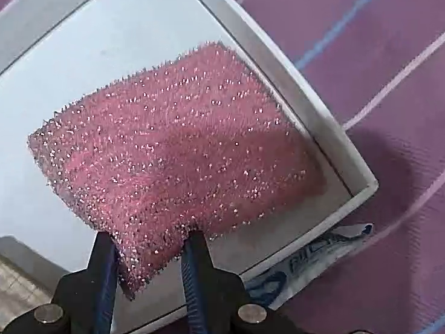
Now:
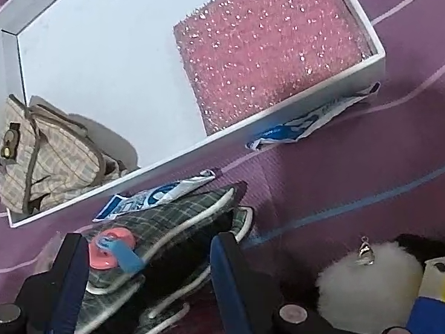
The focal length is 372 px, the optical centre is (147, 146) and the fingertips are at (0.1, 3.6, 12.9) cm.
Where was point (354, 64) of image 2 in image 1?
[320, 197]
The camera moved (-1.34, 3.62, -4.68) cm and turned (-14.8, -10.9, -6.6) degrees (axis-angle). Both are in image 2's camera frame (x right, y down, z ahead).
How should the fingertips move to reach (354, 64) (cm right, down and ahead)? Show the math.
Same point in image 1: (320, 197)
Lens distortion: too large to triangulate
Estimated depth ≈ 14.7 cm
Right of the camera ≈ 9.3 cm
Down from the camera ≈ -3.7 cm
From the fingertips = (right, down, depth) − fingertips = (9.3, -3.7, 14.7) − (0.1, 3.6, 12.9) = (9.2, -7.3, 1.8) cm
Is that point where the fingertips would close? no
